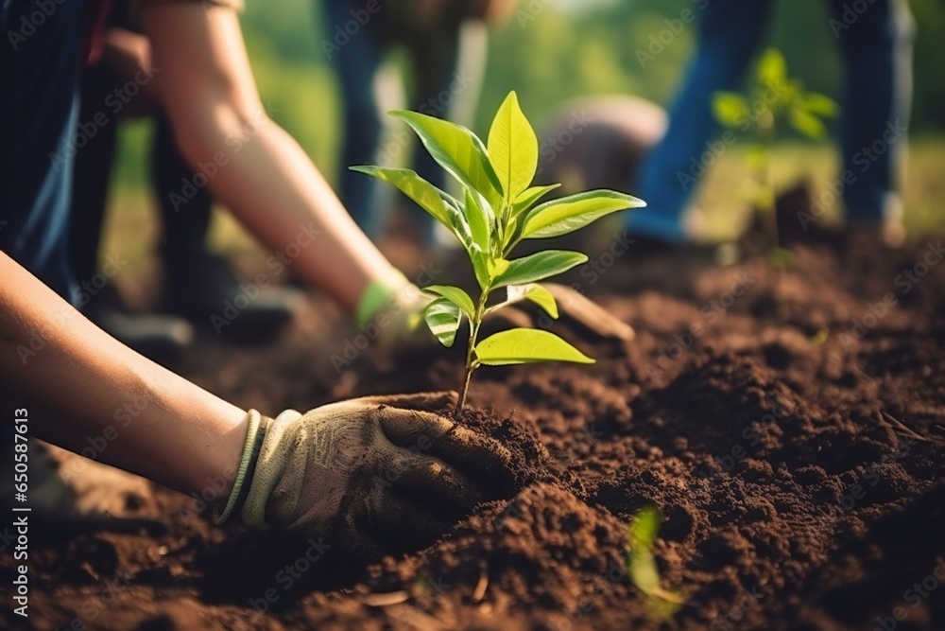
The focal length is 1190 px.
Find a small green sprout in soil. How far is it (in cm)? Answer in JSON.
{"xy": [499, 231], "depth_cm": 93.8}
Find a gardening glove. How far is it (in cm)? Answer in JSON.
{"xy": [367, 472], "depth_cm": 93.5}
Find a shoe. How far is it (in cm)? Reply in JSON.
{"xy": [226, 300], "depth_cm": 162.2}
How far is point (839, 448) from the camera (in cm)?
101.1
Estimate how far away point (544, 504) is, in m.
0.939
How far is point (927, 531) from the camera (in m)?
0.898
